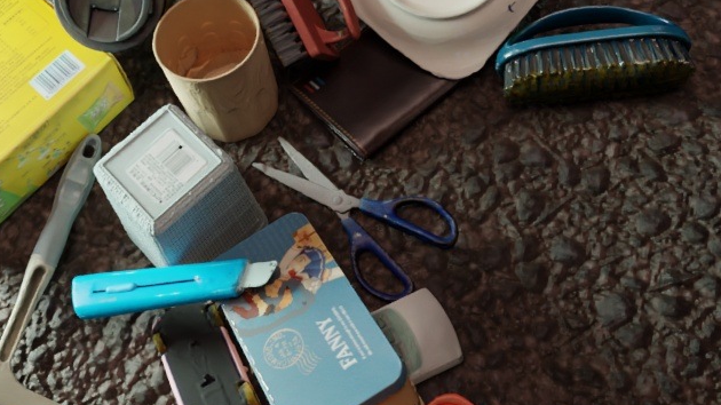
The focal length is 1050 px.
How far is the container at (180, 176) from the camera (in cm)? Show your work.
Edges: (136, 128), (218, 255)
Actual span across the line of sight ≈ 11.3 cm
Span in the image = √((218 - 136)² + (255 - 128)²) = 151 px
Depth = focal length × actual span / span in the image = 1050 × 11.3 / 151 = 78.6 cm
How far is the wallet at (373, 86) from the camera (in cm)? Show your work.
Edges: (360, 157), (454, 81)
Actual span across the line of sight ≈ 9.9 cm
Span in the image = √((454 - 360)² + (157 - 81)²) = 121 px
Depth = focal length × actual span / span in the image = 1050 × 9.9 / 121 = 85.9 cm
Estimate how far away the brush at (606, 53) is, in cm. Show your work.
Edges: (495, 64), (691, 42)
Actual span across the line of sight ≈ 15.2 cm
Span in the image = √((691 - 495)² + (64 - 42)²) = 197 px
Depth = focal length × actual span / span in the image = 1050 × 15.2 / 197 = 81.0 cm
